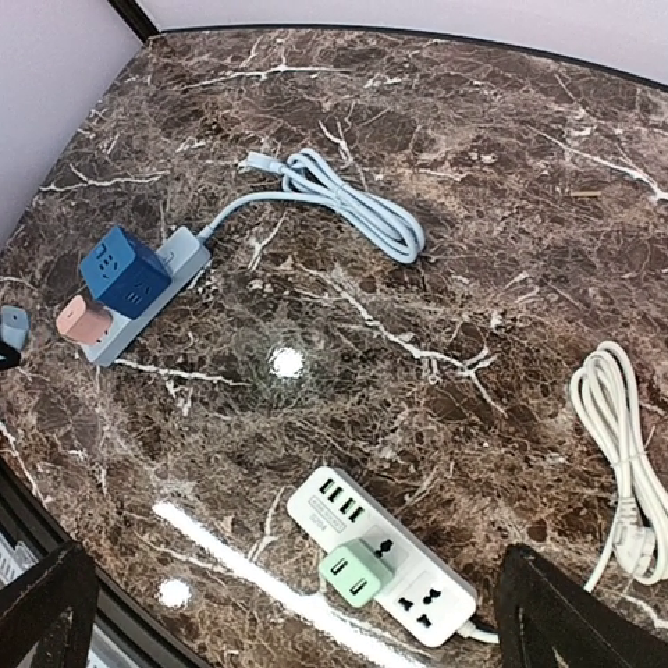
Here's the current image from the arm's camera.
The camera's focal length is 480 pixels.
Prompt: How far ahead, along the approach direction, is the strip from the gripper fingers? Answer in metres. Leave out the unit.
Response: 0.39

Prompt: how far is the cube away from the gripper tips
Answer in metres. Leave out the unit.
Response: 0.38

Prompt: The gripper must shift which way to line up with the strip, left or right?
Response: left

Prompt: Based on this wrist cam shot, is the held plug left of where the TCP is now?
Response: Yes

